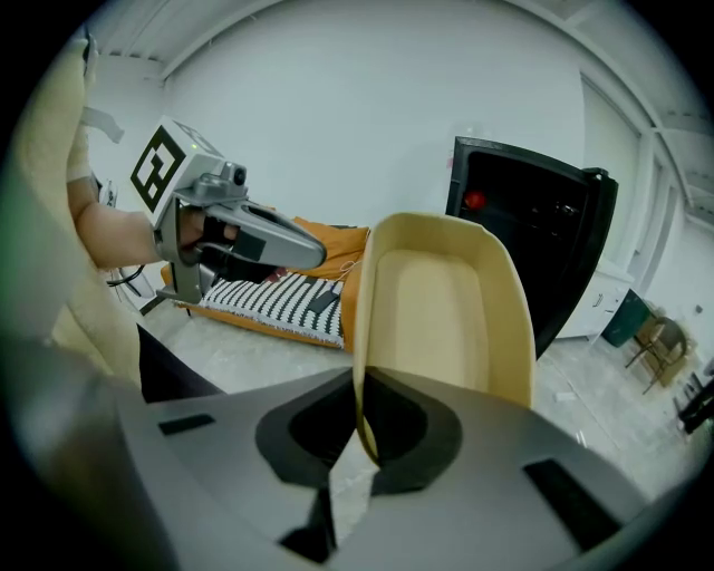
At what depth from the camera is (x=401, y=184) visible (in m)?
0.93

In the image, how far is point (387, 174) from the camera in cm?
90.9

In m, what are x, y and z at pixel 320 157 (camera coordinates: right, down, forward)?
(-0.246, -0.805, 0.915)

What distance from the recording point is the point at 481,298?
0.491ft

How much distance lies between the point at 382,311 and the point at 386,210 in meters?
1.04

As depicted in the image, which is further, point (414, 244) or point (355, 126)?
point (355, 126)

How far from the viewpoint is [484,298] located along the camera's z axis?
0.15 m

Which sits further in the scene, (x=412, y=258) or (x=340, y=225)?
(x=340, y=225)

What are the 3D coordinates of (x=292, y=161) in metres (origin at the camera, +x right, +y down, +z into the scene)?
(-0.449, -0.830, 0.948)

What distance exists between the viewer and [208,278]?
0.12 meters

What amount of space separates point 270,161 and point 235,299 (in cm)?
97.5

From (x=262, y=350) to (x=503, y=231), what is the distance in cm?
143.4

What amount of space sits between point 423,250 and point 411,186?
38.66 inches

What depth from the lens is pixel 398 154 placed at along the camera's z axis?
2.709 ft

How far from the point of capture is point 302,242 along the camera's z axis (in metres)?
0.13

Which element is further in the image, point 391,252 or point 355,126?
point 355,126

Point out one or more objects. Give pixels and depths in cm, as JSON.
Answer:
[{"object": "beige container", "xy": [441, 302], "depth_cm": 14.8}]

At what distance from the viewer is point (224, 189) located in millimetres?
113
